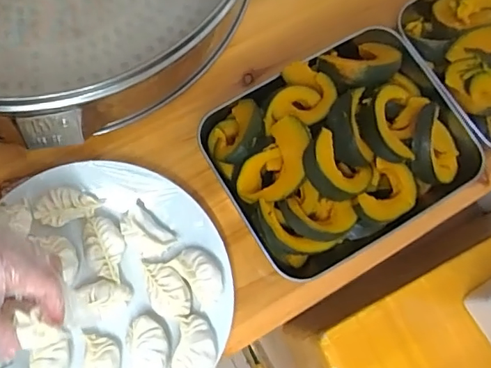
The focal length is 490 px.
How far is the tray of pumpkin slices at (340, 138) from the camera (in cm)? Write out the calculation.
Edges: (239, 213), (438, 89)
Actual size ≈ 23.8 cm
Size in the image = √((438 - 239)² + (213 - 89)²) = 234 px
Depth = focal length · actual size / size in the image = 490 · 23.8 / 234 = 49.8 cm
